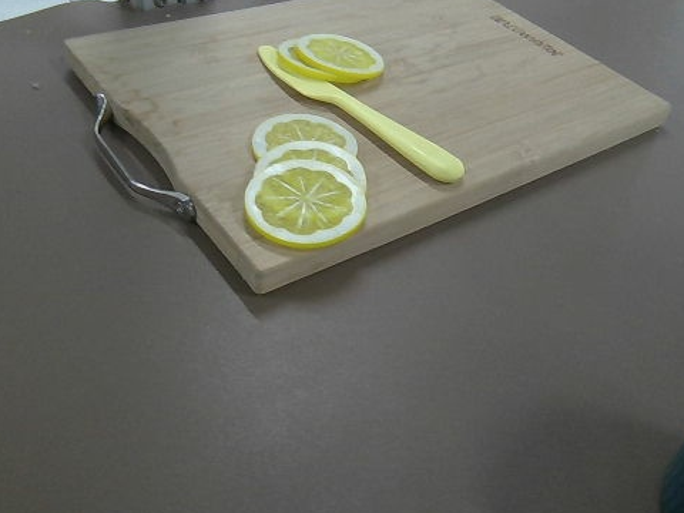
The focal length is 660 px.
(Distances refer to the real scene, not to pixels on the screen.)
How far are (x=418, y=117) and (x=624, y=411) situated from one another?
8.19 inches

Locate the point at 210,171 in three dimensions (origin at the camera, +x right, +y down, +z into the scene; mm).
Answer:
(-67, -43, 342)

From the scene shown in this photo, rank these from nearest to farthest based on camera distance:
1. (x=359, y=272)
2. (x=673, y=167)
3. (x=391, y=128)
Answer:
1. (x=359, y=272)
2. (x=391, y=128)
3. (x=673, y=167)

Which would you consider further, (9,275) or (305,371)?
(9,275)

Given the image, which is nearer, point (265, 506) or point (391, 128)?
point (265, 506)

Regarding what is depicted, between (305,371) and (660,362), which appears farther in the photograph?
(660,362)

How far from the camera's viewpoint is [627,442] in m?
0.27

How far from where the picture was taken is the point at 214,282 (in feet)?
1.01

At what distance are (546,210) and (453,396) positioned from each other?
149 mm

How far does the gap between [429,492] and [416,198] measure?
15.5 centimetres

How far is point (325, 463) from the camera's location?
0.25 m

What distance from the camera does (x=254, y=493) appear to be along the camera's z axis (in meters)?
0.24

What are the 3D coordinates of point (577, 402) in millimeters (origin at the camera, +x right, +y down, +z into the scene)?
(101, 63, 280)

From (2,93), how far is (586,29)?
0.45 meters

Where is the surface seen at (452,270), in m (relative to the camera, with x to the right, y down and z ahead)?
(0.056, 0.007, 0.332)

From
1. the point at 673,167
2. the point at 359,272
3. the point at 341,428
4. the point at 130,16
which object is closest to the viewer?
the point at 341,428

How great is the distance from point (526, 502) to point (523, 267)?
13.1cm

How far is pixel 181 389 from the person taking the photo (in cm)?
26.5

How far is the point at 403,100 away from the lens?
0.41 metres

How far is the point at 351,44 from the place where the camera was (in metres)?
0.45

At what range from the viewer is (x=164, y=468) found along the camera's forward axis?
24.0 cm

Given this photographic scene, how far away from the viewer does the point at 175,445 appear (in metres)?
0.25

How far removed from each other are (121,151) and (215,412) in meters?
0.18
